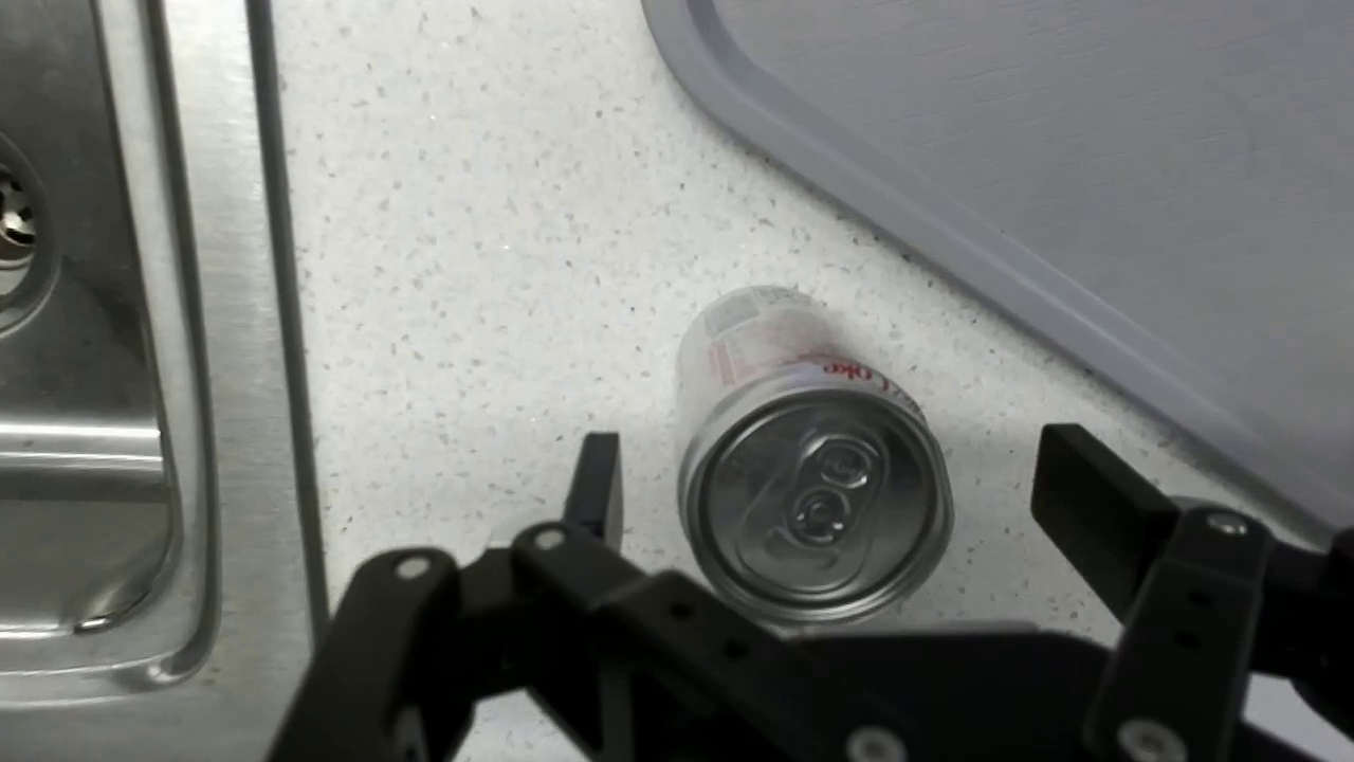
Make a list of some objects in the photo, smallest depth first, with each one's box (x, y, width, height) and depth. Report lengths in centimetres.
1. silver soda can: [676, 287, 276, 336], 15.7 cm
2. gray plastic tray: [643, 0, 711, 531], 24.6 cm
3. stainless steel sink: [0, 0, 327, 760], 27.3 cm

